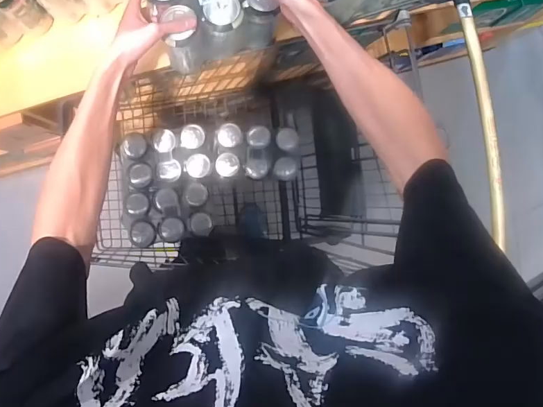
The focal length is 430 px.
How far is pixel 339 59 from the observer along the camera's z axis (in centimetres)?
46.6

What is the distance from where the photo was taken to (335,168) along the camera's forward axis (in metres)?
0.88

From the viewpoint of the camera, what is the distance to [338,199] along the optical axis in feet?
2.94

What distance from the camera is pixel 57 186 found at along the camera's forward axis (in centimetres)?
40.9

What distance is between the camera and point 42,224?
39.6 cm

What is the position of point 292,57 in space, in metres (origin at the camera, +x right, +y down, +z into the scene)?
(0.051, -0.317, 0.894)

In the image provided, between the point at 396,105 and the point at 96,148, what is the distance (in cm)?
33.4

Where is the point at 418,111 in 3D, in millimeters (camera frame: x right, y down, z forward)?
(159, -93, 430)

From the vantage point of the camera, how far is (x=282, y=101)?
109.2cm

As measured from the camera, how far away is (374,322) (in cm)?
37.2

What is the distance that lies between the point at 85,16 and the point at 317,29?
45.0 cm

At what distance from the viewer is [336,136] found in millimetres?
865

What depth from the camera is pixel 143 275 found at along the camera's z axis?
26.58 inches

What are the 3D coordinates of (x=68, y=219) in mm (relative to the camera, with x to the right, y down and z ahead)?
(-209, 22, 408)
